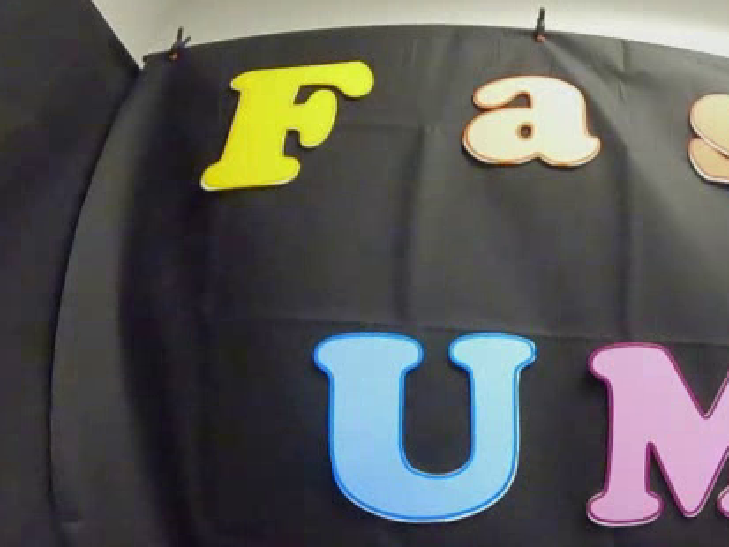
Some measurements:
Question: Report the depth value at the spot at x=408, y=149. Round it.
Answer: approximately 105 centimetres

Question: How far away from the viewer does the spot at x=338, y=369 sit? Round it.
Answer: approximately 91 centimetres

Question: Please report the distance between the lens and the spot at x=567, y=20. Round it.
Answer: approximately 121 centimetres

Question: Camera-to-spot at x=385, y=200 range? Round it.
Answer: approximately 102 centimetres

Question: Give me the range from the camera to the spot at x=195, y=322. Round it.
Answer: approximately 100 centimetres

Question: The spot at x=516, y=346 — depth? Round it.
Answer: approximately 86 centimetres

